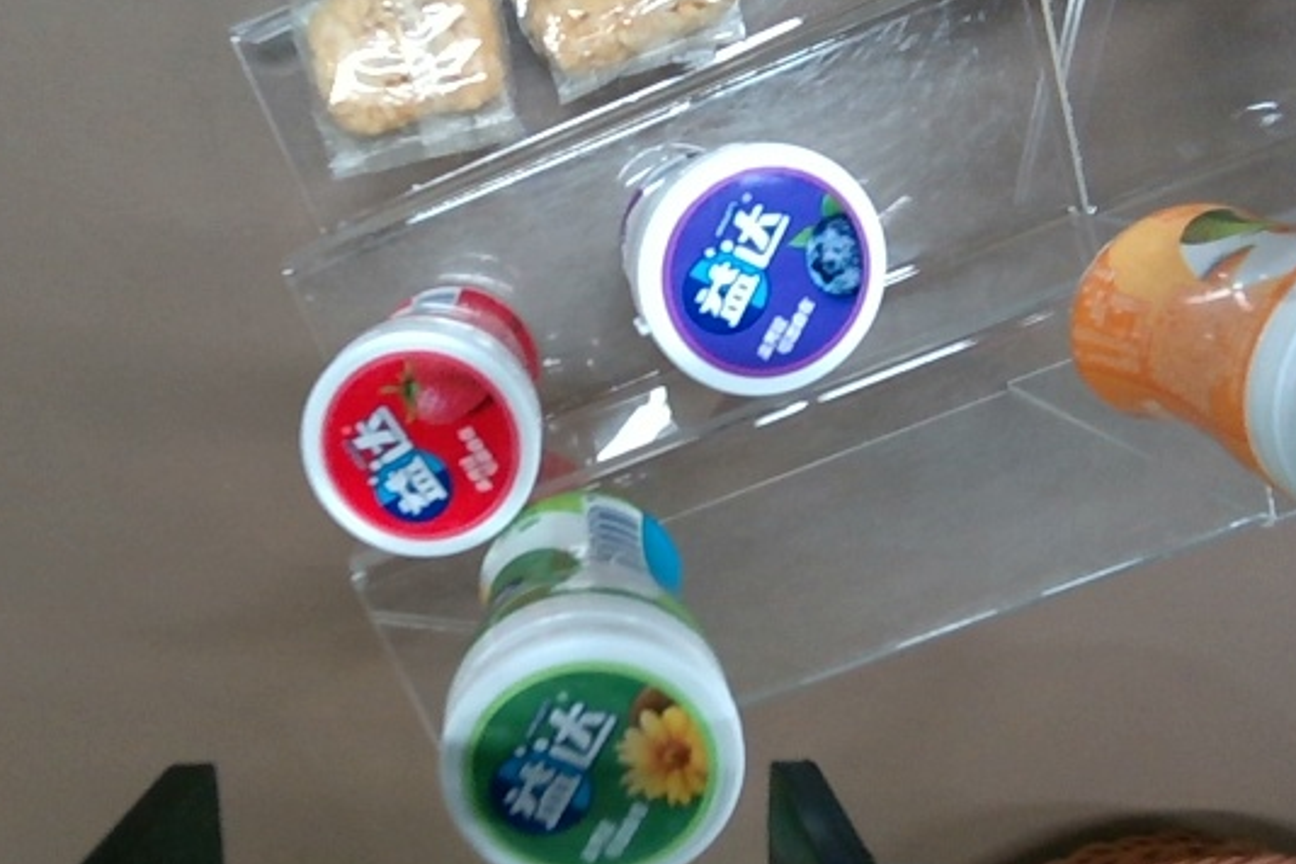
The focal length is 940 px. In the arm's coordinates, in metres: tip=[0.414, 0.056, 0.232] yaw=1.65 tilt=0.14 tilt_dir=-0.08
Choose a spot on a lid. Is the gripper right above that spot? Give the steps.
Lid: at (593, 743)
Where the gripper would land: (507, 738)
Offset right in the image: about 0.015 m
Offset up in the image: about -0.001 m
Image right, in the arm's axes = (cos(yaw), sin(yaw)) = (cos(1.65), sin(1.65)) = (-0.079, 0.997)
Image up, in the arm's axes = (-sin(yaw), cos(yaw)) = (-0.997, -0.079)
Move = offset right * image right + offset up * image up = 0.015 * (-0.079, 0.997) + (-0.001) * (-0.997, -0.079) = (0.000, 0.015) m
Goal = tip + move = (0.414, 0.056) + (0.000, 0.015) = (0.414, 0.071) m
Distance to move = sqrt(0.000^2 + 0.015^2) = 0.015 m
Lined up (within 0.02 m)? 0.015 < 0.02, so yes
